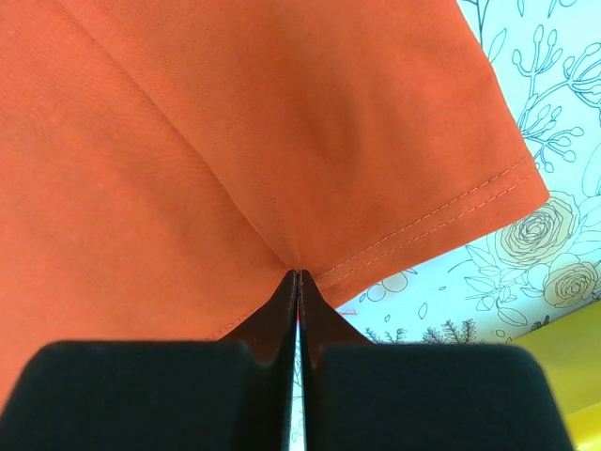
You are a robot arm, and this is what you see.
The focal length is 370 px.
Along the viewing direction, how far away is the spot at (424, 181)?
13.6 centimetres.
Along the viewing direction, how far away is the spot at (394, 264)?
14.9 centimetres.
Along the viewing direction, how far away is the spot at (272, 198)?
14.1 centimetres.
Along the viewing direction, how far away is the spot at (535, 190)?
13.0 centimetres.
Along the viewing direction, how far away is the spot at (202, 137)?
13.1 centimetres.
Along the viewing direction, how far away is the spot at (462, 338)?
18.8 centimetres.
